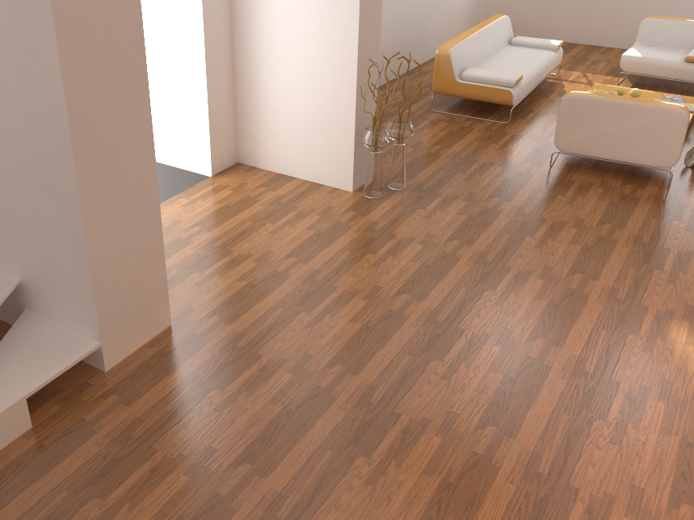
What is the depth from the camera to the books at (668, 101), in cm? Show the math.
Edge pixels: (655, 100), (686, 102)
Physical size parallel to the image plane ≈ 30.1 cm
Size in pixels = √((686 - 655)² + (102 - 100)²) = 31 px
Focal length ≈ 720 px
Distance from the camera = focal length × physical size / size in pixels = 720 × 30.1 / 31 = 699.1 cm
